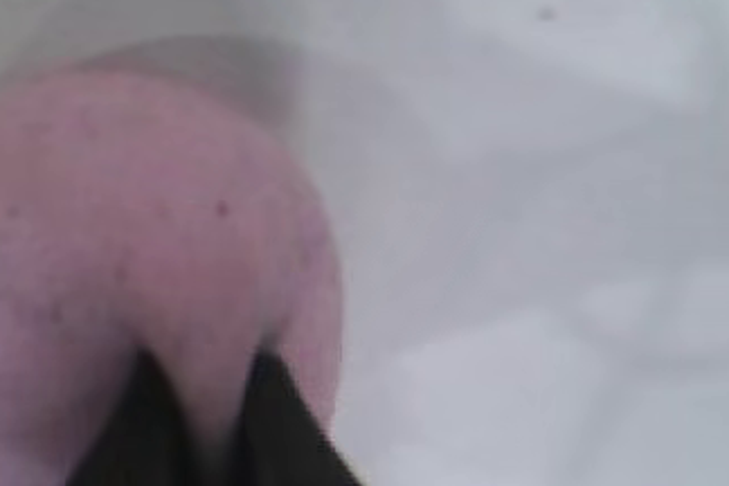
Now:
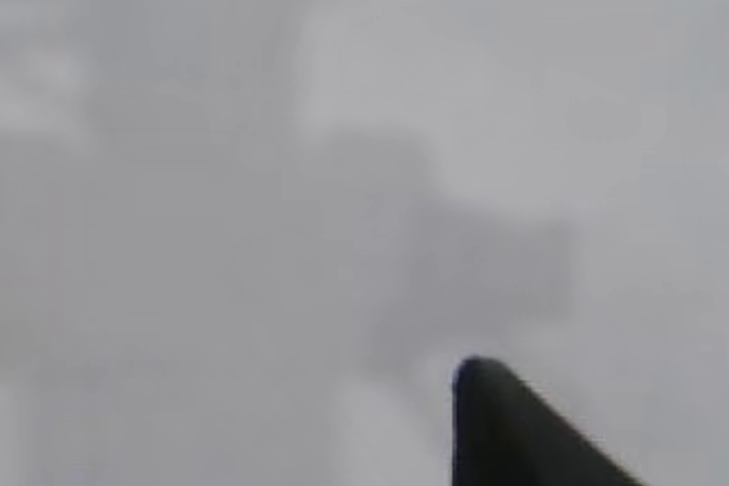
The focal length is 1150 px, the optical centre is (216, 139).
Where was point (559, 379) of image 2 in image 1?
out of view
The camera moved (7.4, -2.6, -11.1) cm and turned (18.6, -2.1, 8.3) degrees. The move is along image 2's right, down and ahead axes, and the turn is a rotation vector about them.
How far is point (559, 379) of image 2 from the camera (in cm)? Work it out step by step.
Same point in image 1: out of view, so can't triangulate
Estimated depth ≈ 29.1 cm
